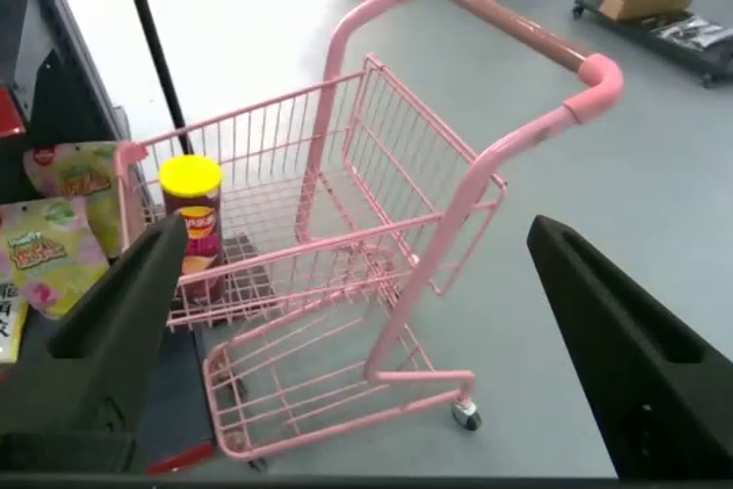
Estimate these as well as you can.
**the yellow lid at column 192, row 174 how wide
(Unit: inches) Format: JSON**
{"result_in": 2.7}

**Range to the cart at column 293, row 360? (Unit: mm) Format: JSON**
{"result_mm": 1200}

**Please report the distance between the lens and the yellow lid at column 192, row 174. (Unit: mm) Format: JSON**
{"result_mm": 495}

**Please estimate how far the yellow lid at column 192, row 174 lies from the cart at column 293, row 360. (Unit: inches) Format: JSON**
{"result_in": 31.7}

